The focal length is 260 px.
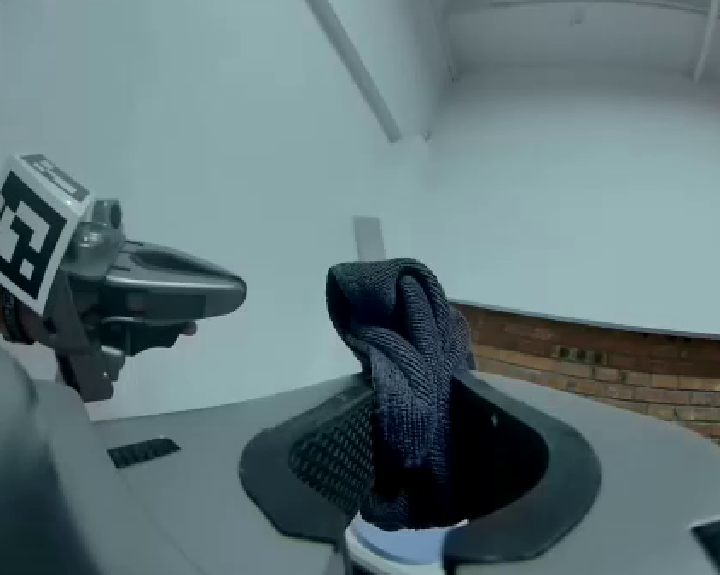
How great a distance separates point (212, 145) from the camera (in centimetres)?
68.8

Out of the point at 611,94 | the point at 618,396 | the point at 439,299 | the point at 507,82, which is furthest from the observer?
the point at 507,82

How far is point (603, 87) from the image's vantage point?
2.754ft

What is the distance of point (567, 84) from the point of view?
0.995 m

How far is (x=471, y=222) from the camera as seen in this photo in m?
1.089

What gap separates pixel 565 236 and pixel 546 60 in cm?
150.7

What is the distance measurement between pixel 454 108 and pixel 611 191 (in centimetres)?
121.3

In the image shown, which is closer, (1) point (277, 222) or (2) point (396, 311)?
(2) point (396, 311)

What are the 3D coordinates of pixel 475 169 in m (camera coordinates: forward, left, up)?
(1.178, -0.598, 0.621)

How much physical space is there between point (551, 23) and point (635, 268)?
1697mm

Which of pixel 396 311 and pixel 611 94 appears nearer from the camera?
pixel 396 311

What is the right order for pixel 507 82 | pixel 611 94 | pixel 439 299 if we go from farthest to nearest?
pixel 507 82
pixel 611 94
pixel 439 299

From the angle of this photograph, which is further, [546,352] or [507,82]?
[507,82]

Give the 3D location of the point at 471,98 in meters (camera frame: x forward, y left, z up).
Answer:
(1.397, -0.743, 1.332)

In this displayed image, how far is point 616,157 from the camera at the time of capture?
73.9 cm

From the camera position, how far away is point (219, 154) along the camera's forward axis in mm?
713

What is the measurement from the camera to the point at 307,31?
0.761 metres

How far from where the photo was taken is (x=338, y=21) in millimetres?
755

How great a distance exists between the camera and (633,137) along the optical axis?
692 mm

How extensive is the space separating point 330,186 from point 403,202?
0.383 metres

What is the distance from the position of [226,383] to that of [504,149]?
165.2 centimetres

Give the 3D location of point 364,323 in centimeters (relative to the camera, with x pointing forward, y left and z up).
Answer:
(11.3, -0.2, -1.5)

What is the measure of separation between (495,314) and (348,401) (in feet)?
3.671
